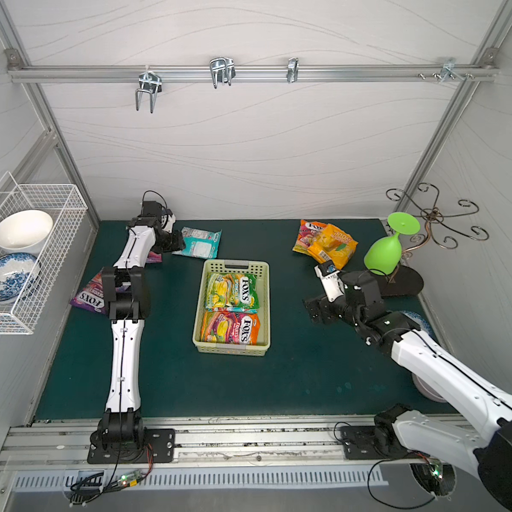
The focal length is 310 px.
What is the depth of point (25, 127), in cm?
87.4
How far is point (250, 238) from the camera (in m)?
1.18
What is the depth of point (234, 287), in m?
1.00
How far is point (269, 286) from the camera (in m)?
0.95
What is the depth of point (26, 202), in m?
0.80
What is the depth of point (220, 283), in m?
1.01
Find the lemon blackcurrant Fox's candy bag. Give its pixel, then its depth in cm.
(237, 327), 93.0 cm
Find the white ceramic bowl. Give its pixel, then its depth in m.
(16, 231), 0.786 m
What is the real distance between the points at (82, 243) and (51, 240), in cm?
55.9
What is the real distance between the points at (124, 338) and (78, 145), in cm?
67.4
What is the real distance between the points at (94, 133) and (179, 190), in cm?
34.0
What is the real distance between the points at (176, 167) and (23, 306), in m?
0.67
